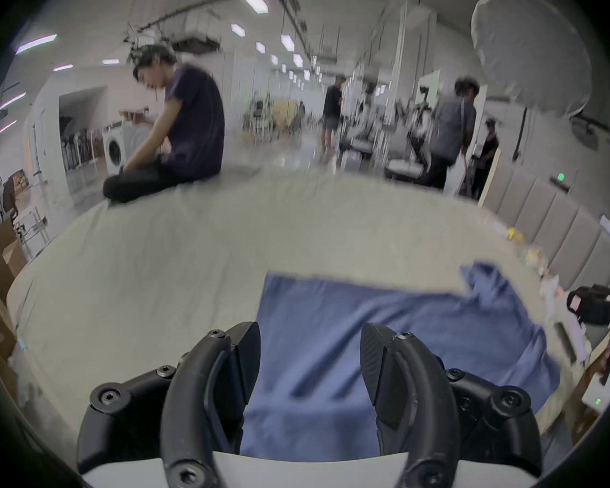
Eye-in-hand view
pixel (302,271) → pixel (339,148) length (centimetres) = 394.3
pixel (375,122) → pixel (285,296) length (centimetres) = 411.6
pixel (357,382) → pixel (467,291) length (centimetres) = 34.6
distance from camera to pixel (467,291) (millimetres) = 352
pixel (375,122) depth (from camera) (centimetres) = 329.1
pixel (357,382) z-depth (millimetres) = 211
